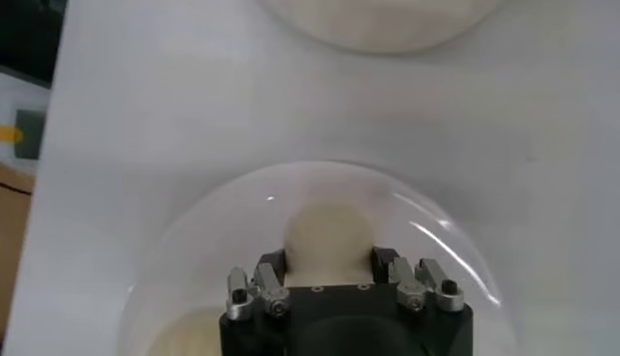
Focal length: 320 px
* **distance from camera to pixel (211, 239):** 27.3 cm
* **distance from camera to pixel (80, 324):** 26.9 cm
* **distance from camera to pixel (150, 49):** 29.7 cm
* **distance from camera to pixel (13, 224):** 94.3 cm
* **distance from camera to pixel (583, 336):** 28.6 cm
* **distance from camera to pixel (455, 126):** 30.3 cm
